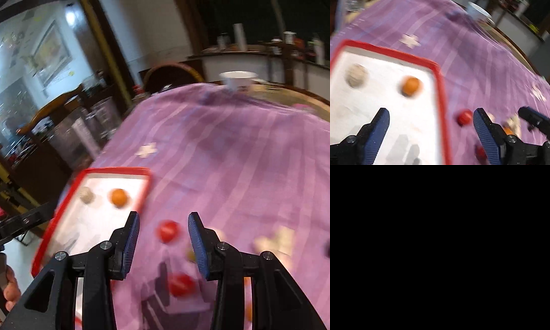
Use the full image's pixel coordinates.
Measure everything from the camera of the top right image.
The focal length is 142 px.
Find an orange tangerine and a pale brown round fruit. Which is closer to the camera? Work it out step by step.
Orange tangerine: at (411, 85), depth ≈ 23.3 cm
Pale brown round fruit: at (356, 76), depth ≈ 20.1 cm
Depths: 20.1 < 23.3
Closer: pale brown round fruit
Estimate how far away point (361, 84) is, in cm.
21.8
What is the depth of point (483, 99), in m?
0.327
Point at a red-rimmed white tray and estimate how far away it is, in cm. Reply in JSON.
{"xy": [443, 101], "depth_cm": 24.1}
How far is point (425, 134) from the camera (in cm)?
21.6
